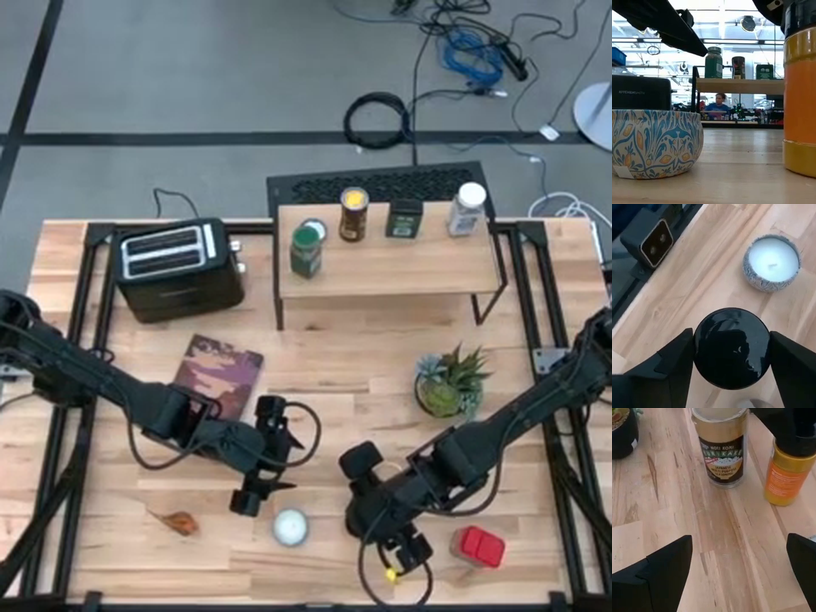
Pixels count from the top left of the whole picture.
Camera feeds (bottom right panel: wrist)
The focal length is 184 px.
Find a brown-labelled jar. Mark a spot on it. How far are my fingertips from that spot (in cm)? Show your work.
Where the fingertips would meet: pixel (741, 544), depth ≈ 11.0 cm
Brown-labelled jar: pixel (720, 448), depth ≈ 19.8 cm
Forward = object depth - fingertip depth = 19.8 - 11.0 = 8.8 cm
Right of the fingertips ≈ -1.5 cm
Down from the fingertips ≈ -8.8 cm
Straight-line distance = sqrt(forward^2 + right^2 + down^2) = sqrt(8.8^2 + (-1.5)^2 + (-8.8)^2) = 12.5 cm
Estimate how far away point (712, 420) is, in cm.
17.1
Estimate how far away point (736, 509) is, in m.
0.252
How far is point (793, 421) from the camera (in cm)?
14.2
